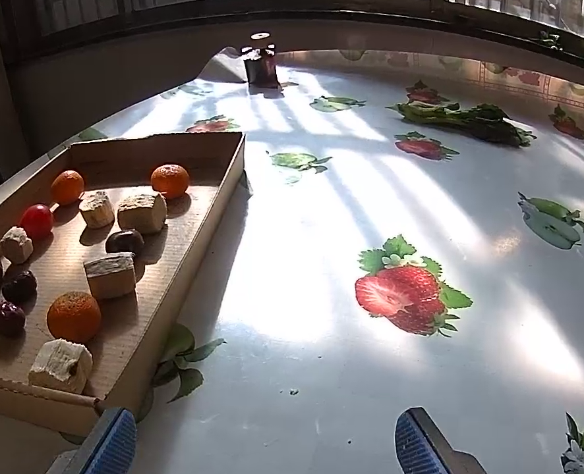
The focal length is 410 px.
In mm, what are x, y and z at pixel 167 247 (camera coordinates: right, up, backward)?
(-89, -6, -282)

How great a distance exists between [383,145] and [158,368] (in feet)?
1.137

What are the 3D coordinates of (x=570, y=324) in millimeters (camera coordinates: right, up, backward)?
(184, -48, -215)

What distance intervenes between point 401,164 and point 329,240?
160 millimetres

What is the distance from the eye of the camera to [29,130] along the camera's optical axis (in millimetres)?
1783

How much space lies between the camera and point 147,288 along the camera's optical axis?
245 millimetres

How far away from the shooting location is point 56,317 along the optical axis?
7.53 inches

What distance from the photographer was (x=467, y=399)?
17.5cm

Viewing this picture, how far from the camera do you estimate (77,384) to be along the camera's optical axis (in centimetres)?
16.6

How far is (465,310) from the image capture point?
0.228m

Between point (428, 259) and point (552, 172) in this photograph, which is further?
point (552, 172)

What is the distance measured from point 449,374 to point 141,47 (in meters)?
1.677

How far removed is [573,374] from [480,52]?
125.7 centimetres

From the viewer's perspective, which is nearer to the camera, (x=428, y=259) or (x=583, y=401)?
(x=583, y=401)

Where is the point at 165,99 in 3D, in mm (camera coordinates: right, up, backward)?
(-200, 230, -612)

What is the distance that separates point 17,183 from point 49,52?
1671 mm

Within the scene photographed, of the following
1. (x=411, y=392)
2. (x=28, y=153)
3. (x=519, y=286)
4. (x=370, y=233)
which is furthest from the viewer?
(x=28, y=153)

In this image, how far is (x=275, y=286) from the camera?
0.815ft

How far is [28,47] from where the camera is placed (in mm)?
1625

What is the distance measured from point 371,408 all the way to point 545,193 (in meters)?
0.325

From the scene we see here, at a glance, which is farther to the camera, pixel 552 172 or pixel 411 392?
pixel 552 172

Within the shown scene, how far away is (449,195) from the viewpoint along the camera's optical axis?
1.132 feet

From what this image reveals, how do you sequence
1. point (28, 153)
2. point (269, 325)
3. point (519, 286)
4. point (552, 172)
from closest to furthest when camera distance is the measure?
point (269, 325), point (519, 286), point (552, 172), point (28, 153)
